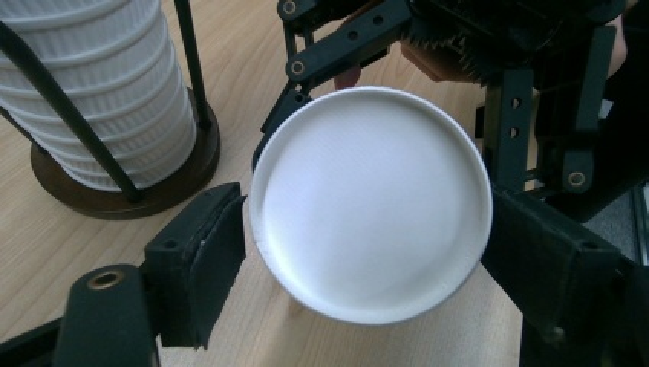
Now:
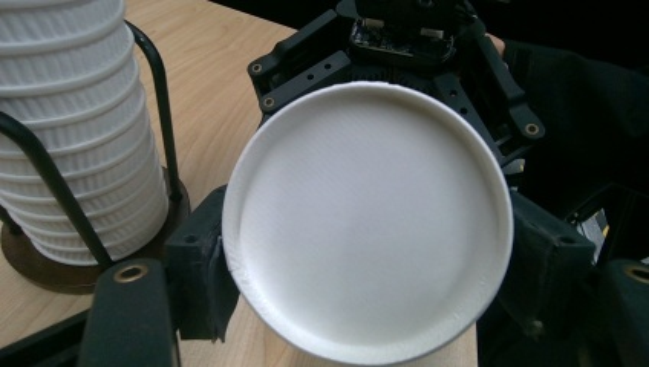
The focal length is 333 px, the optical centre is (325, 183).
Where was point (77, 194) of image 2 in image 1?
[88, 116]
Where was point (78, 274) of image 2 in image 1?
[105, 200]
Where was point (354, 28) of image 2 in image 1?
out of view
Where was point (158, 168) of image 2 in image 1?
[182, 90]
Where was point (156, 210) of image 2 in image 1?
[182, 138]
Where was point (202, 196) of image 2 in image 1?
[234, 125]
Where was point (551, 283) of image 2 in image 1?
on the gripper
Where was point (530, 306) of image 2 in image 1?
on the gripper
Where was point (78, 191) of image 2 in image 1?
[89, 112]
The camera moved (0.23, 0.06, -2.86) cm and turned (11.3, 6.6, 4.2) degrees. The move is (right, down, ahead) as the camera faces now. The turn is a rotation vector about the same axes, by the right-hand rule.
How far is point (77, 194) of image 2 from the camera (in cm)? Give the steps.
Same point in image 1: (88, 116)
Lens distortion: small
Corrected for the turn = (88, 116) rotated by (-11.3, -6.6, -4.2) degrees = (27, 200)
Disparity in x = 27 - 77 = -50 px
Pixels from centre = 27 - 325 = -298 px
Depth = (focal length · move right - pixels from centre · move ahead) / disparity = (333 · 0.23 - (-298) · (-2.86)) / (-50) = (76.59 - 852.28) / (-50) = -775.69 / (-50) = 15.5 cm
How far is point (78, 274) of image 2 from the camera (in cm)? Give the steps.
Same point in image 1: (105, 200)
Lens distortion: small
Corrected for the turn = (105, 200) rotated by (-11.3, -6.6, -4.2) degrees = (40, 292)
Disparity in x = 40 - 78 = -38 px
Pixels from centre = 40 - 325 = -285 px
Depth = (focal length · move right - pixels from centre · move ahead) / disparity = (333 · 0.23 - (-285) · (-2.86)) / (-38) = (76.59 - 815.1) / (-38) = -738.51 / (-38) = 19.4 cm
